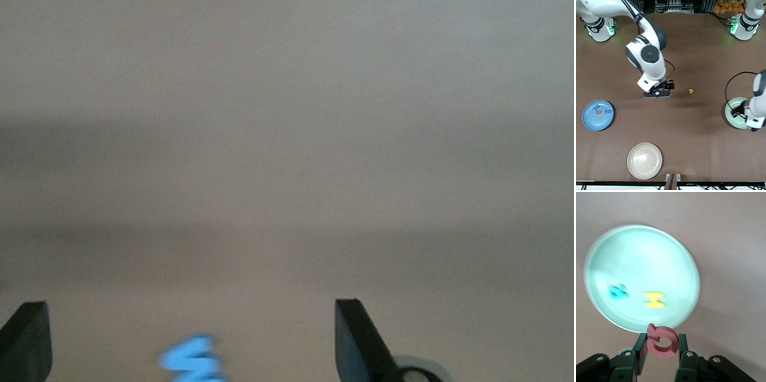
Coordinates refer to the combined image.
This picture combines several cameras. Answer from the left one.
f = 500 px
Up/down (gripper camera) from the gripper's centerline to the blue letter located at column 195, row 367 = Down
